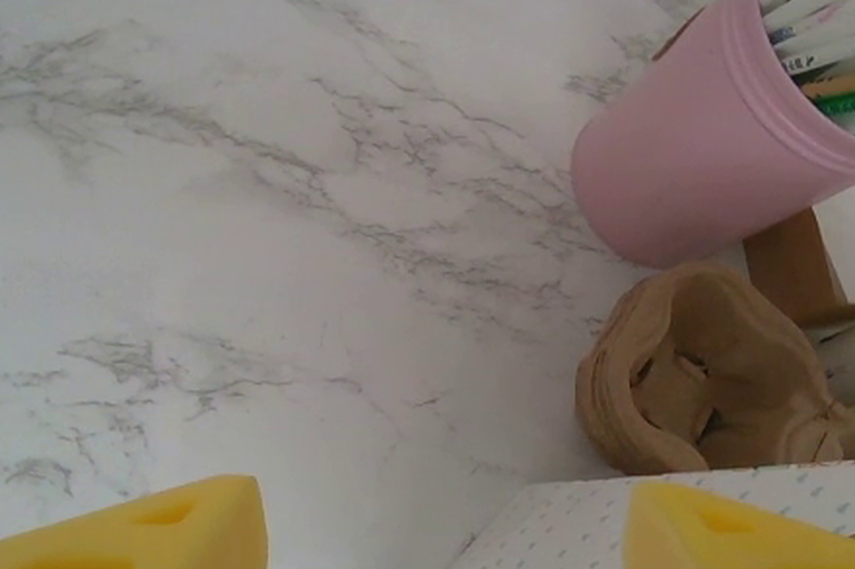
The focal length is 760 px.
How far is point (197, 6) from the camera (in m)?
0.394
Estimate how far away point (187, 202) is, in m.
0.362
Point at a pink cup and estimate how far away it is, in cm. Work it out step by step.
Location: (712, 148)
Opposite edges: (652, 65), (780, 219)
Apparent size = √((780 - 652)² + (219 - 65)²) = 200 px
Physical size ≈ 9.7 cm
Distance = focal length × physical size / apparent size = 760 × 9.7 / 200 = 36.9 cm
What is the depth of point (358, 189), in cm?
39.3
